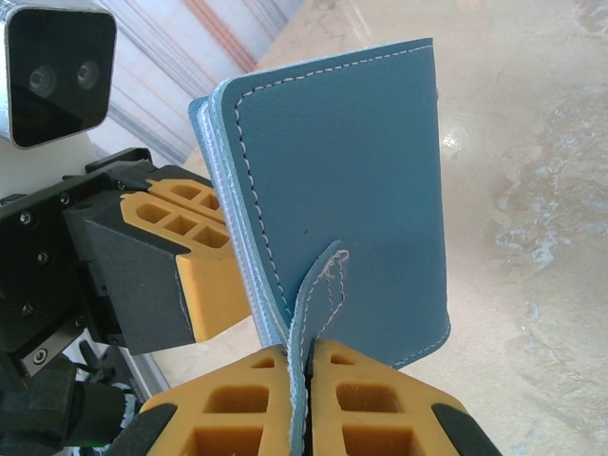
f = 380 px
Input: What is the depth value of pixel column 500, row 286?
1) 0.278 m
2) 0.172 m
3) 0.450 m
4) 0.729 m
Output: 1) 0.278 m
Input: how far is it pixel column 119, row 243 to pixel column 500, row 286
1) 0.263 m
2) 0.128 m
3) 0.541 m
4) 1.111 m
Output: 1) 0.263 m
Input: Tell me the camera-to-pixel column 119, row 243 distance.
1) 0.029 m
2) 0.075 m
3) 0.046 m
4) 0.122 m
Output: 4) 0.122 m
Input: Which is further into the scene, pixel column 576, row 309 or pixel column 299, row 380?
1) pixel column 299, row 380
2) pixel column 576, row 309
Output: 2) pixel column 576, row 309
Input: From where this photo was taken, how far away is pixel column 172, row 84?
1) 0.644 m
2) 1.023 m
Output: 1) 0.644 m
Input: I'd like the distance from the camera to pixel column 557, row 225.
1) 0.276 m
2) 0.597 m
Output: 1) 0.276 m
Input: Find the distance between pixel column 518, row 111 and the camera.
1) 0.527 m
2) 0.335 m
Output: 2) 0.335 m
